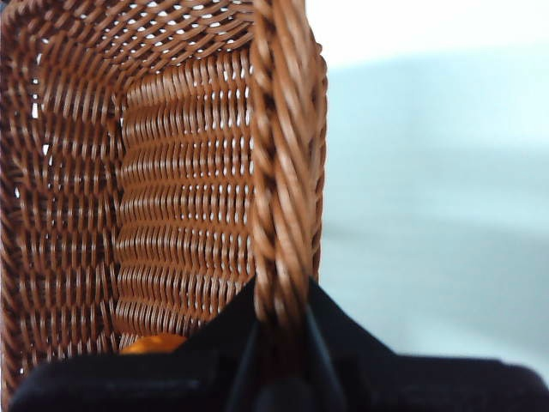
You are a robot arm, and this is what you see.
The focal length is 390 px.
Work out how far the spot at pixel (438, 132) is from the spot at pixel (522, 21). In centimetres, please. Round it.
10 centimetres
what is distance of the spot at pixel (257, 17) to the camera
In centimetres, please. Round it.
11 centimetres
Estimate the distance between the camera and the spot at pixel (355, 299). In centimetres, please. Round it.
28 centimetres
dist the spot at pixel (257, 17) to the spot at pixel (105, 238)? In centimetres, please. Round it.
20 centimetres
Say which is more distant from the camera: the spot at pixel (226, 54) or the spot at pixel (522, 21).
the spot at pixel (522, 21)
